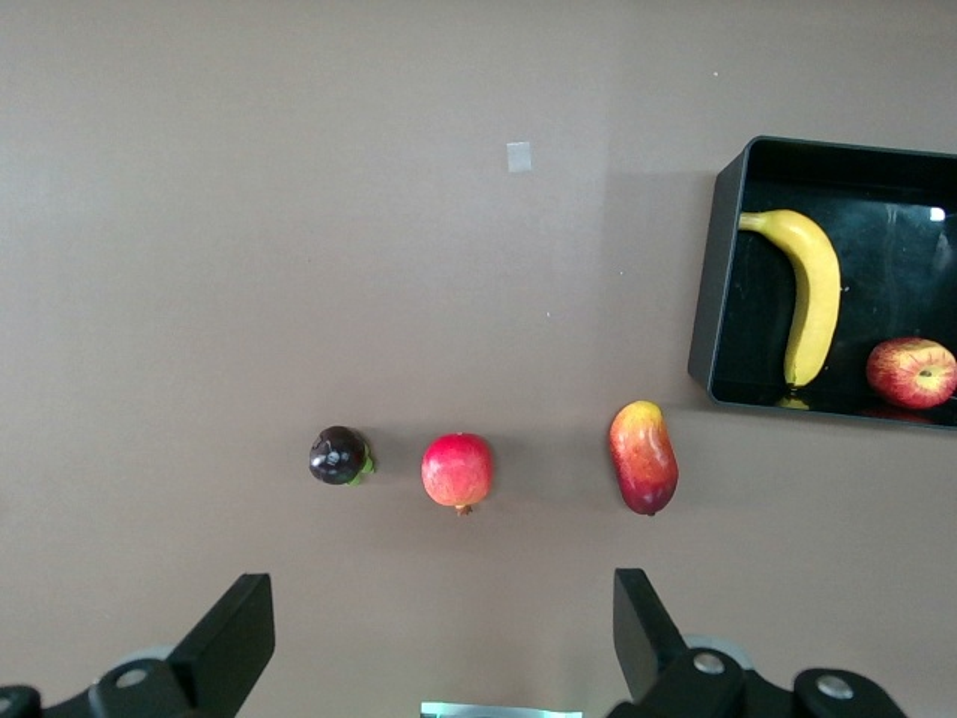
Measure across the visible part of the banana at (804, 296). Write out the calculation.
Actual span ≈ 16.0 cm
Opposite edges: (778, 210), (823, 360)
Span in the image = √((823 - 778)² + (360 - 210)²) = 157 px
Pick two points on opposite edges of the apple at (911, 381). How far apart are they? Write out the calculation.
Actual span ≈ 7.1 cm
Opposite edges: (911, 337), (911, 407)
Span in the image = 407 - 337 = 70 px
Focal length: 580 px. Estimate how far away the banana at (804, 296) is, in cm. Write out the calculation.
Distance = focal length · actual span / span in the image = 580 · 16.0 / 157 = 59.1 cm
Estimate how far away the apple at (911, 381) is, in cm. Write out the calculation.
Distance = focal length · actual span / span in the image = 580 · 7.1 / 70 = 58.8 cm
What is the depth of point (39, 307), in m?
0.656
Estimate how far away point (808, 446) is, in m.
0.636
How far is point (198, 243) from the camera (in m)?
0.637
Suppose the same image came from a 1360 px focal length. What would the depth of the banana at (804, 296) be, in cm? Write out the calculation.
Distance = focal length · actual span / span in the image = 1360 · 16.0 / 157 = 138.6 cm
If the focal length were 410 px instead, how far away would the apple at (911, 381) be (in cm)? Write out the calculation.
Distance = focal length · actual span / span in the image = 410 · 7.1 / 70 = 41.6 cm
